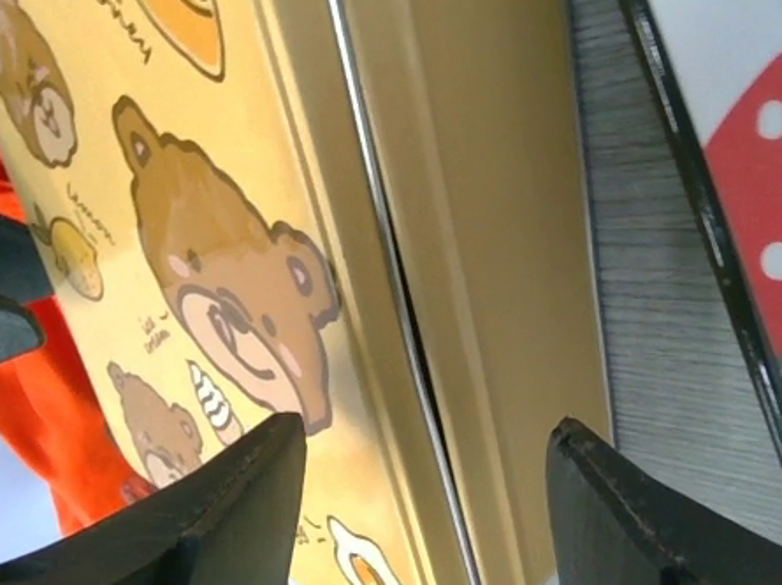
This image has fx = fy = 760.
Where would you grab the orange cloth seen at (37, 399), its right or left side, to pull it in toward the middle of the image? right
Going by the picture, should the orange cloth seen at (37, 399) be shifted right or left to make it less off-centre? right
